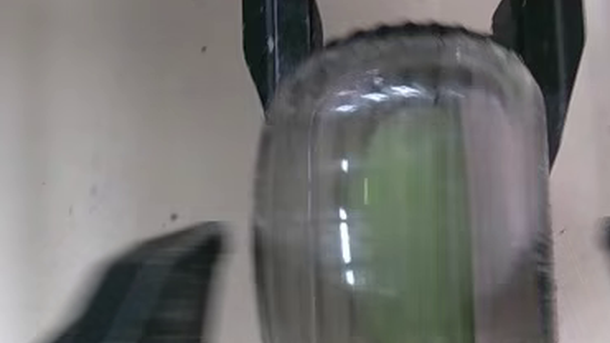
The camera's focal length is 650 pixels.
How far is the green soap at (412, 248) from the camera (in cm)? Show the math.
Physical span ~ 1.4 cm
Edge pixels: (369, 251), (471, 244)
Span in pixels = sqrt((471 - 369)**2 + (251 - 244)**2) = 102 px
Depth = focal length * physical span / span in pixels = 650 * 1.4 / 102 = 8.9 cm
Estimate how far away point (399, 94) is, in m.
0.10
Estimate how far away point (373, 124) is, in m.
0.09
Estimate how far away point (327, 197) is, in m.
0.09
